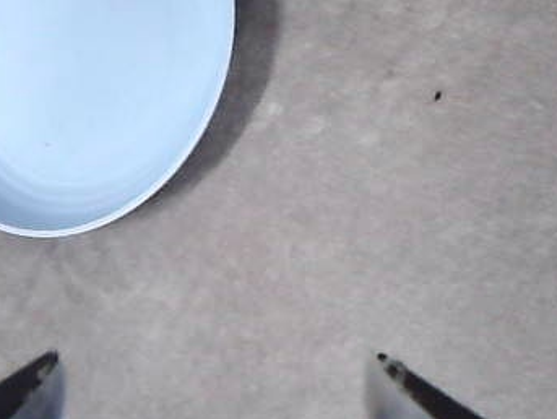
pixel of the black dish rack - No black dish rack in view.
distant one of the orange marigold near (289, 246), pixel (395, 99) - Orange marigold not visible.
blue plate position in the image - (72, 38)
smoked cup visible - No.
